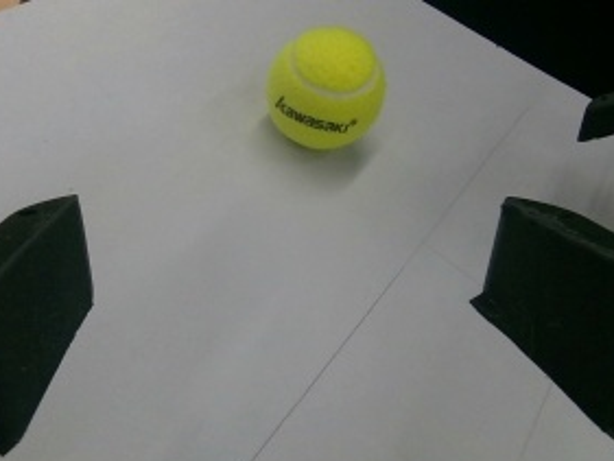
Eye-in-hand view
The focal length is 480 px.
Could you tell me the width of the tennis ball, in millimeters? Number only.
64
